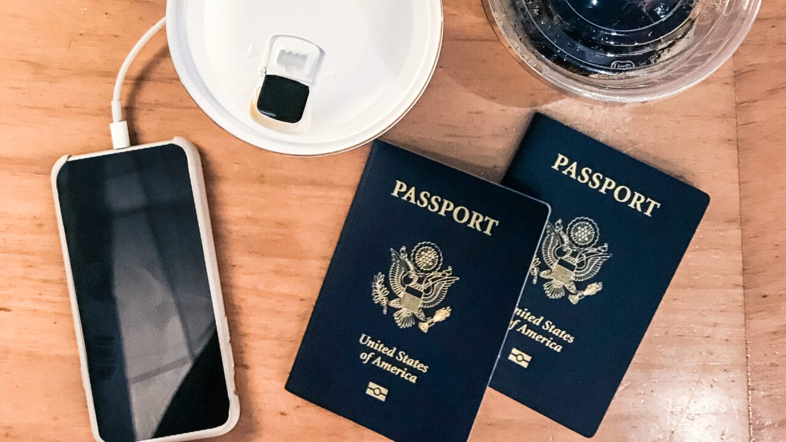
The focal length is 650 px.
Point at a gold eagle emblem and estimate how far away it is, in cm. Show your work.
Pixel: (415, 286)
Endpoints: (403, 328), (427, 242)
Apparent span = sqrt((427 - 403)^2 + (328 - 242)^2) = 89 px
Real span: about 4.2 cm
Depth = focal length * real span / apparent span = 650 * 4.2 / 89 = 30.7 cm
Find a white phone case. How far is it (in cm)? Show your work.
Pixel: (212, 283)
Endpoints: (134, 146), (193, 439)
Apparent span = sqrt((193 - 134)^2 + (439 - 146)^2) = 299 px
Real span: about 13.9 cm
Depth = focal length * real span / apparent span = 650 * 13.9 / 299 = 30.2 cm
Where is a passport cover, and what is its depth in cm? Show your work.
Pixel: (589, 270)
Endpoints: (561, 423), (613, 150)
Apparent span = sqrt((613 - 561)^2 + (423 - 150)^2) = 278 px
Real span: about 13.1 cm
Depth = focal length * real span / apparent span = 650 * 13.1 / 278 = 30.6 cm
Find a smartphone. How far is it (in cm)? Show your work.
Pixel: (146, 293)
Endpoints: (120, 150), (172, 439)
Apparent span = sqrt((172 - 120)^2 + (439 - 150)^2) = 294 px
Real span: about 13.8 cm
Depth = focal length * real span / apparent span = 650 * 13.8 / 294 = 30.5 cm
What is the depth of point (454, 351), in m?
0.30
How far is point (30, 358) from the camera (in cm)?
31.4
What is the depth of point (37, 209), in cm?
30.9
